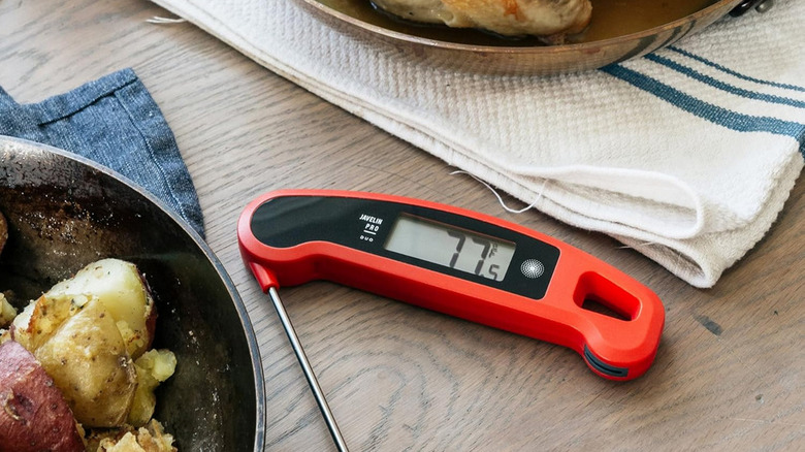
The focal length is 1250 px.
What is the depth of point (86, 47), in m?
0.57
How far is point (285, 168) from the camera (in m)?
0.52
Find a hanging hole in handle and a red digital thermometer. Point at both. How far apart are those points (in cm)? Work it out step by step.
Hanging hole in handle: pixel (605, 297), depth ~ 46.5 cm
Red digital thermometer: pixel (454, 270), depth ~ 46.6 cm
Offset across the image ~ 5.7 cm
Depth offset = 46.6 - 46.5 = 0.1 cm
Straight-line distance = sqrt(offset across the image**2 + depth offset**2) = sqrt(5.7**2 + 0.1**2) = 5.7 cm
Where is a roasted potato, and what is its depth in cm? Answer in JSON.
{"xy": [98, 344], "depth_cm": 40.7}
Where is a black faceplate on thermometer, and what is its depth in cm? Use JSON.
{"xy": [379, 227], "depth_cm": 47.8}
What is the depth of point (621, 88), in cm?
53.5
